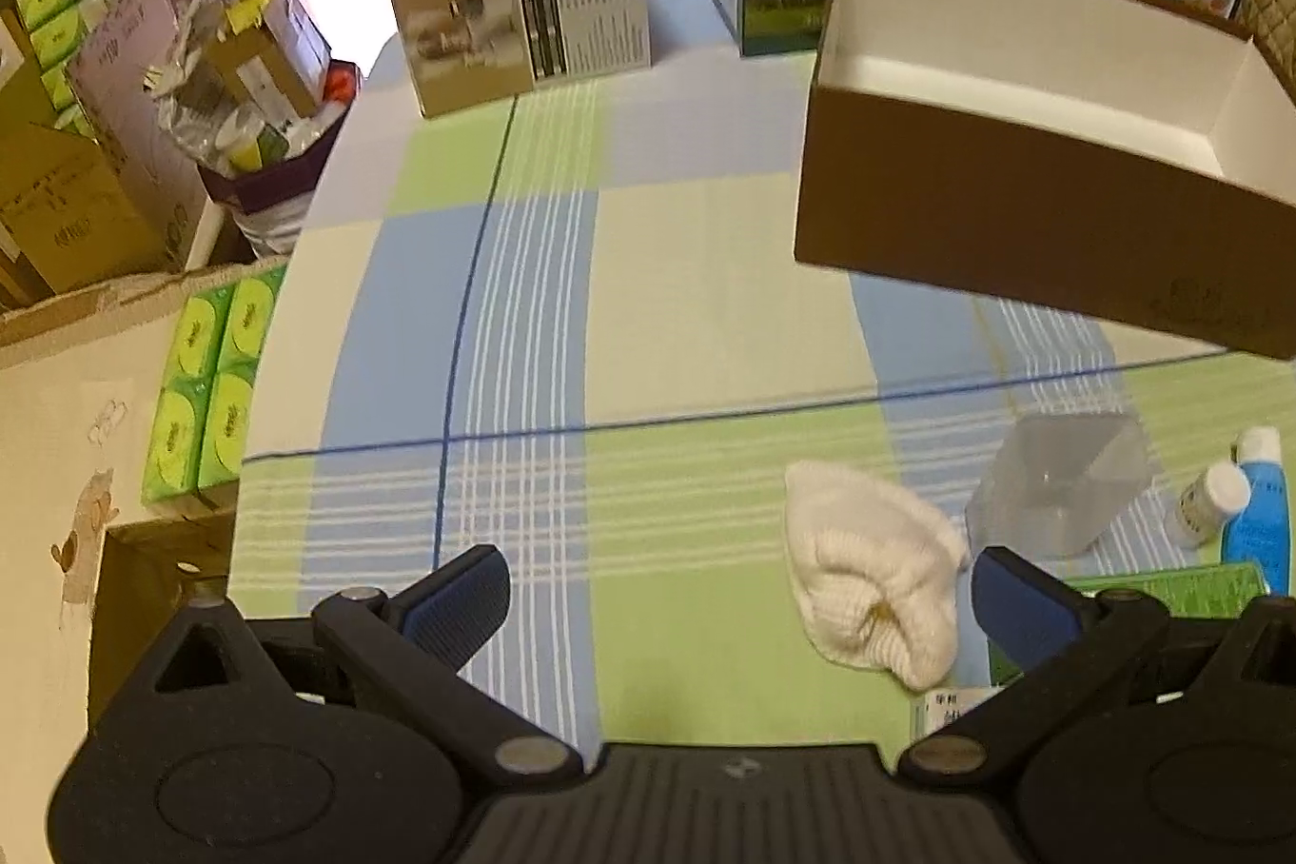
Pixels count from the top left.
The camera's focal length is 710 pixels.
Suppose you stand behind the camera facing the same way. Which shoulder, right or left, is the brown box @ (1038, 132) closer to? right
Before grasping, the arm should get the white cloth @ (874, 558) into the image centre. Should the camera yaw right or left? right
